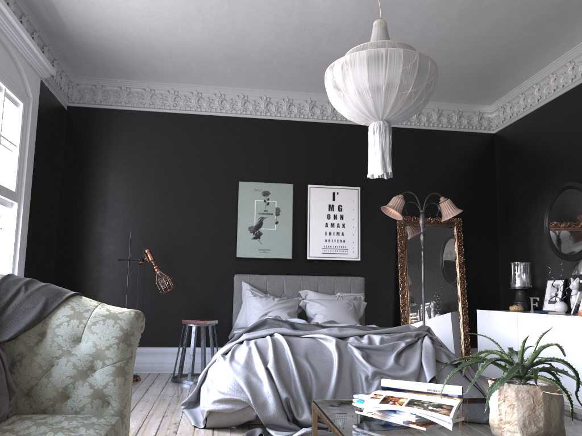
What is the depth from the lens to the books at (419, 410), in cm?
195.6
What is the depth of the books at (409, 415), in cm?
197.0
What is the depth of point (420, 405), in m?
1.856
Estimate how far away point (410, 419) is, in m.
1.922
